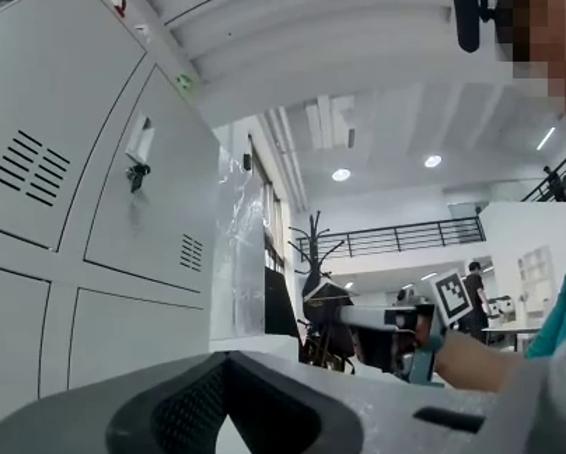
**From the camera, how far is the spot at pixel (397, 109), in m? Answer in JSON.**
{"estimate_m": 4.595}

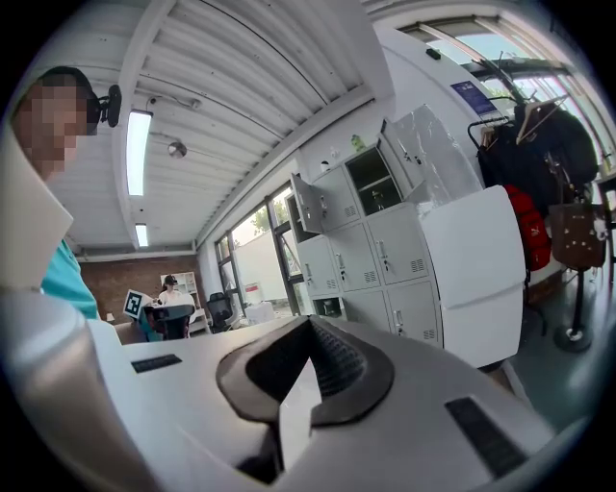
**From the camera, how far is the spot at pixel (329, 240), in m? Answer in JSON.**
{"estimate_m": 1.042}

